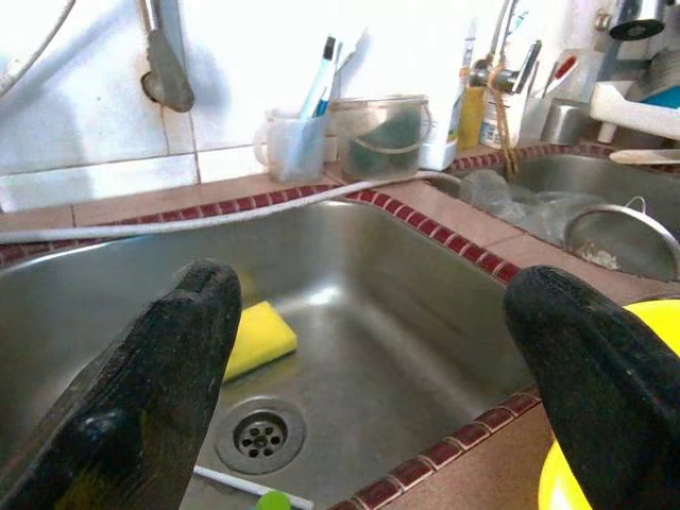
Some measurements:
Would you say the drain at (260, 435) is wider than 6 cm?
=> yes
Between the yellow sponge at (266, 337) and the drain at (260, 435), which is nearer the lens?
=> drain
